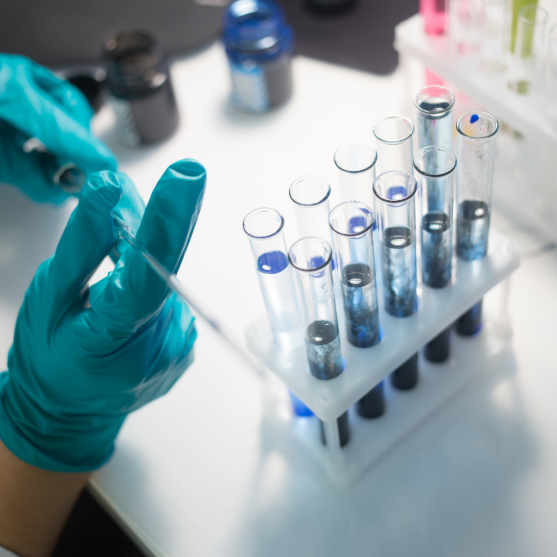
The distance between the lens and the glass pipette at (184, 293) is thirty-seven centimetres.
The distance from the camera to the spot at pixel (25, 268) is fifty-three centimetres.
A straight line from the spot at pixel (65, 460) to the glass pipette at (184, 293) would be eleven centimetres long.
